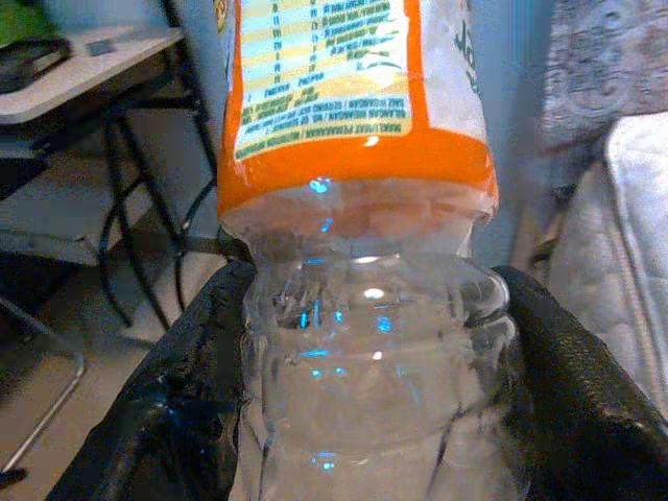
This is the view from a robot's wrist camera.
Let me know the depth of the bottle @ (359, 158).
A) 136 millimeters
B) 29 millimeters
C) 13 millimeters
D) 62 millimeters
D)
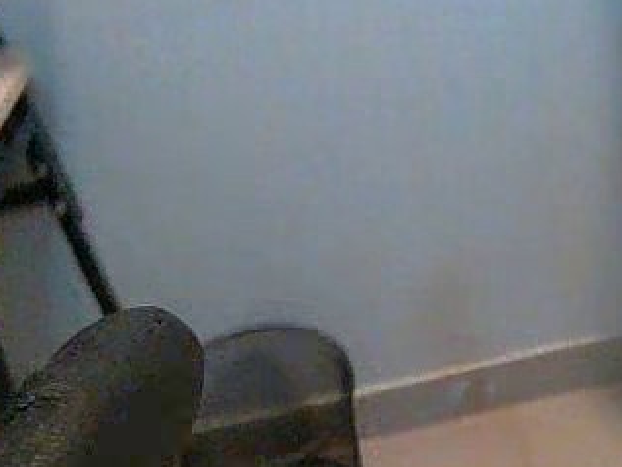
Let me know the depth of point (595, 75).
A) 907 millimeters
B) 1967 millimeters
A)
